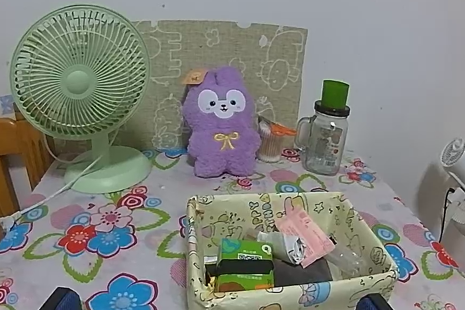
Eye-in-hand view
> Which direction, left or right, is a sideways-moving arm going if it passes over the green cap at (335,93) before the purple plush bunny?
left
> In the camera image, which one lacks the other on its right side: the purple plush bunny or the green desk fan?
the purple plush bunny
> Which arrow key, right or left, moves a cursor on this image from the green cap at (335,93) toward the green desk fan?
left
